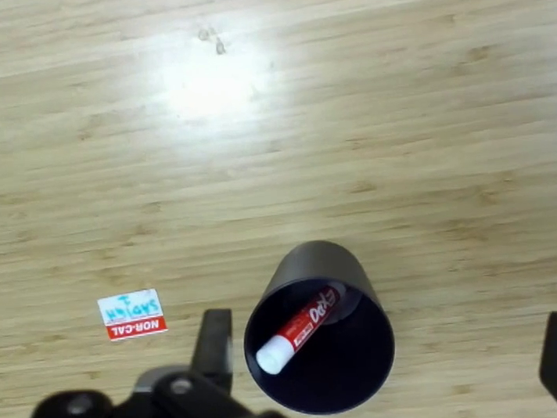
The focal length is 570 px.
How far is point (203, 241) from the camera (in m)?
0.45
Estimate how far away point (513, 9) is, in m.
0.38
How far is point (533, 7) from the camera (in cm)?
37.9
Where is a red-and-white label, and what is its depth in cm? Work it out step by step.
Position in the image: (133, 315)
Endpoints: (102, 320), (161, 309)
Size in the image = sqrt((161 - 102)^2 + (320 - 309)^2) = 60 px
Real size ≈ 5.0 cm
Distance from the camera = focal length * real size / size in the image = 570 * 5.0 / 60 = 47.5 cm
